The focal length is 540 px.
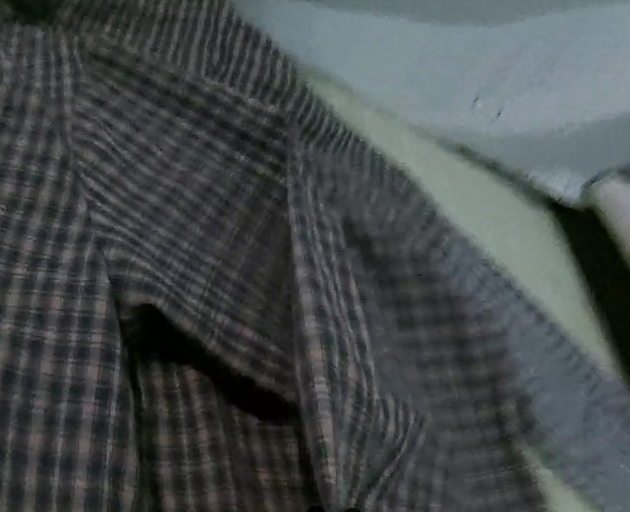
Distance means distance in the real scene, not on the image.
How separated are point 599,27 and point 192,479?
0.498 m

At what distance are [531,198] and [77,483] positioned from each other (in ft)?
1.904

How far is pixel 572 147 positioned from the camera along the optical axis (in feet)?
1.763

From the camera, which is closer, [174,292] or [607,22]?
[174,292]

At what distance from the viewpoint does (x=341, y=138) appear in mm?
383

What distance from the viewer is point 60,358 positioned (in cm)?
16.1

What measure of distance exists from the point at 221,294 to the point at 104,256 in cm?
5.1

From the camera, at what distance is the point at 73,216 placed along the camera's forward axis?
0.196 metres

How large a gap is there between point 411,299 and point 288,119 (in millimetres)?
131

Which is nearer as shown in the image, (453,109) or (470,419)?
(470,419)

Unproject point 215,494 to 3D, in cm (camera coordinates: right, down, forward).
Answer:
(-3.5, 8.0, 17.1)

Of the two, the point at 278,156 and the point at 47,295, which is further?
the point at 278,156

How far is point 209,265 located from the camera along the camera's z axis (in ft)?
0.743

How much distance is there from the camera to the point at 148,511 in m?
0.156

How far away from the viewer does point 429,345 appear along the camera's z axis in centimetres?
29.7

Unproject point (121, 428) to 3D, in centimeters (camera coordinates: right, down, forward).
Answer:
(-6.3, 5.2, 16.0)

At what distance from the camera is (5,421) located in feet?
0.458
